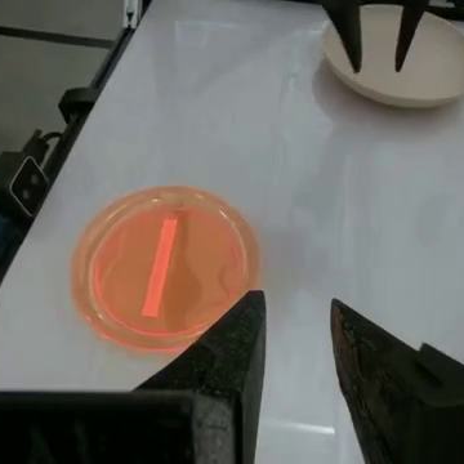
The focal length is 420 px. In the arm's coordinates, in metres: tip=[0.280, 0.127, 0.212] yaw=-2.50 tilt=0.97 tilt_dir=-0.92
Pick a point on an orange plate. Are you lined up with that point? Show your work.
Orange plate: at (165, 268)
Going straight down, the gripper lands at: (271, 442)
Error right in the image ≈ -0.087 m
Error up in the image ≈ 0.132 m
Image right, in the arm's axes = (cos(yaw), sin(yaw)) = (cos(-2.50), sin(-2.50)) = (-0.801, -0.598)
Image up, in the arm's axes = (-sin(yaw), cos(yaw)) = (0.598, -0.801)
Move = error right × image right + error up × image up = -0.087 × (-0.801, -0.598) + 0.132 × (0.598, -0.801) = (0.149, -0.054) m
New position = tip + move = (0.280, 0.127) + (0.149, -0.054) = (0.429, 0.073) m
Distance to move = √(0.149² + (-0.054)²) = 0.158 m
Lined up (within 0.02 m)? 0.158 ≥ 0.02, so no
